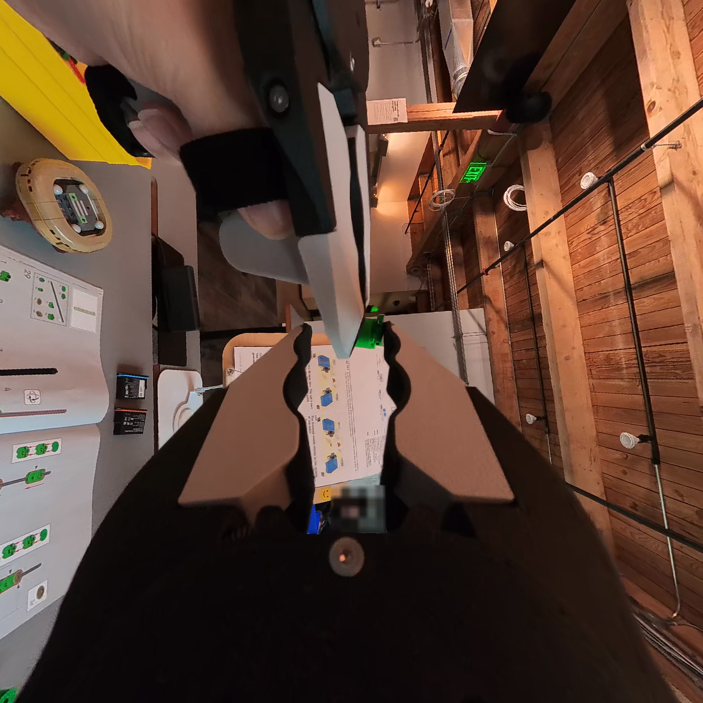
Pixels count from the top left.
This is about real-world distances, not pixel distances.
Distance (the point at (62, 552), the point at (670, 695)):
53 cm
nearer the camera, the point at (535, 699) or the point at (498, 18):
the point at (535, 699)
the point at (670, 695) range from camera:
4 cm
